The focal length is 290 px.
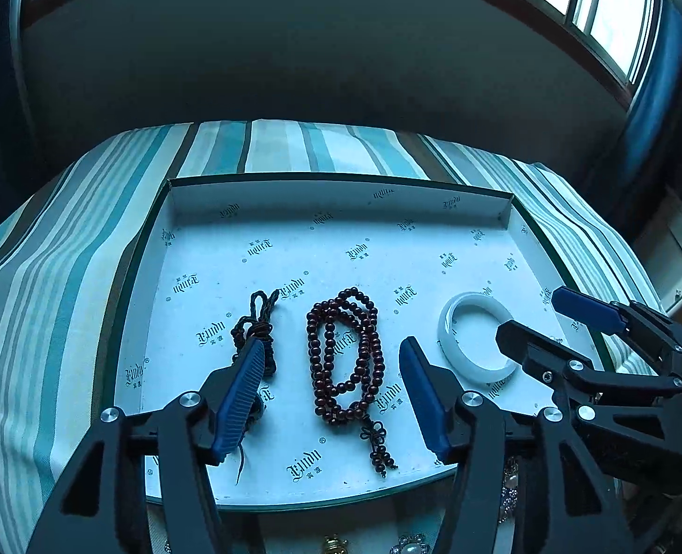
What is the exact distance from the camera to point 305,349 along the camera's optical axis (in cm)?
16.1

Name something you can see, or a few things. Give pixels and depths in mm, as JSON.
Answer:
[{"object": "tray", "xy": [333, 194], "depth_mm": 226}]

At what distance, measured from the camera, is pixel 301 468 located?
0.119 m

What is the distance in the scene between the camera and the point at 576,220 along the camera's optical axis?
0.375 meters

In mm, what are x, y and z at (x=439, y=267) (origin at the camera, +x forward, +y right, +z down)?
(220, 79, -7)

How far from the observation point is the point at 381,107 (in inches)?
23.62

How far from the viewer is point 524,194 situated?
0.387 meters

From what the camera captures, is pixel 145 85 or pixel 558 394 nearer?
pixel 558 394

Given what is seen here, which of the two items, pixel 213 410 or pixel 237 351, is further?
pixel 237 351

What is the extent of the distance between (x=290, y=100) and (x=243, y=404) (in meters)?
0.641

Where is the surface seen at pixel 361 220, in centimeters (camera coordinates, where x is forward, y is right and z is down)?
(23.8, 1.7, -4.8)

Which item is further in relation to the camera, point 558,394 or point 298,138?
point 298,138

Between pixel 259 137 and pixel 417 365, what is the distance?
338mm

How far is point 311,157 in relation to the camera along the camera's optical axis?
11.56 inches

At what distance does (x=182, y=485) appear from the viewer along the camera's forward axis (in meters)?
0.043

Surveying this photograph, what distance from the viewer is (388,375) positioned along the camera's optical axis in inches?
6.28

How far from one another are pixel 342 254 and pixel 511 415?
0.160m

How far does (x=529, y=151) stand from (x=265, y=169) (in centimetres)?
91.7
